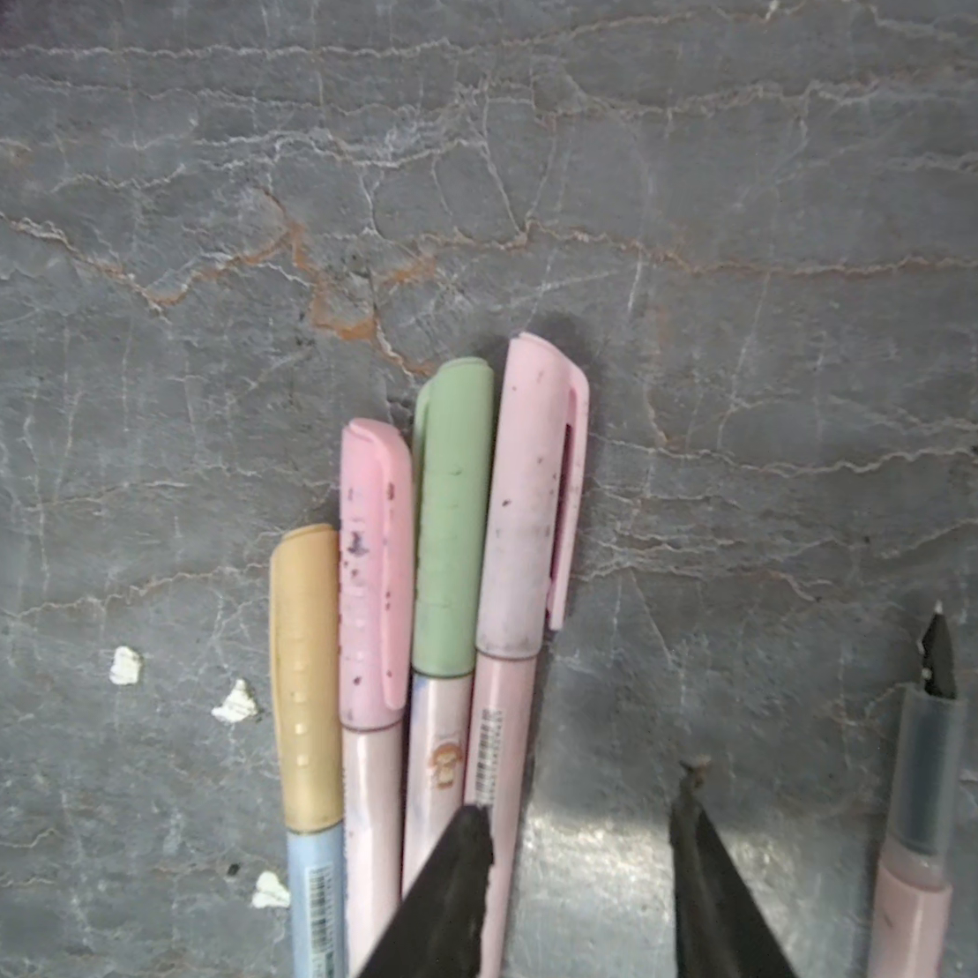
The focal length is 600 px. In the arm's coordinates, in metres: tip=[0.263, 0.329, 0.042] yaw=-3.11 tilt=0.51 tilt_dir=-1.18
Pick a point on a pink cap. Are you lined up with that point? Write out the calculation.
Pink cap: at (378, 496)
Where the gripper would land: (595, 759)
Error right in the image ≈ -0.040 m
Error up in the image ≈ 0.051 m
Image right, in the arm's axes = (cos(yaw), sin(yaw)) = (cos(-3.11), sin(-3.11)) = (-1.000, -0.032)
Image up, in the arm's axes = (-sin(yaw), cos(yaw)) = (0.032, -1.000)
Move = error right · image right + error up · image up = -0.040 · (-1.000, -0.032) + 0.051 · (0.032, -1.000) = (0.042, -0.050) m
Target = tip + move = (0.263, 0.329) + (0.042, -0.050) = (0.305, 0.279) m
Length of the move = √(0.042² + (-0.050)²) = 0.065 m
Lined up (within 0.02 m)? 0.065 ≥ 0.02, so no
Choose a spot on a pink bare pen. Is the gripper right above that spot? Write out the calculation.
Pink bare pen: at (537, 448)
Where the gripper would land: (595, 759)
Error right in the image ≈ -0.009 m
Error up in the image ≈ 0.059 m
Image right, in the arm's axes = (cos(yaw), sin(yaw)) = (cos(-3.11), sin(-3.11)) = (-1.000, -0.032)
Image up, in the arm's axes = (-sin(yaw), cos(yaw)) = (0.032, -1.000)
Move = error right · image right + error up · image up = -0.009 · (-1.000, -0.032) + 0.059 · (0.032, -1.000) = (0.011, -0.059) m
Target = tip + move = (0.263, 0.329) + (0.011, -0.059) = (0.274, 0.270) m
Length of the move = √(0.011² + (-0.059)²) = 0.060 m
Lined up (within 0.02 m)? 0.060 ≥ 0.02, so no
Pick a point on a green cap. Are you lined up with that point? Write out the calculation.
Green cap: at (455, 400)
Where the gripper would land: (595, 759)
Error right in the image ≈ -0.025 m
Error up in the image ≈ 0.068 m
Image right, in the arm's axes = (cos(yaw), sin(yaw)) = (cos(-3.11), sin(-3.11)) = (-1.000, -0.032)
Image up, in the arm's axes = (-sin(yaw), cos(yaw)) = (0.032, -1.000)
Move = error right · image right + error up · image up = -0.025 · (-1.000, -0.032) + 0.068 · (0.032, -1.000) = (0.027, -0.067) m
Target = tip + move = (0.263, 0.329) + (0.027, -0.067) = (0.290, 0.262) m
Length of the move = √(0.027² + (-0.067)²) = 0.072 m
Lined up (within 0.02 m)? 0.072 ≥ 0.02, so no
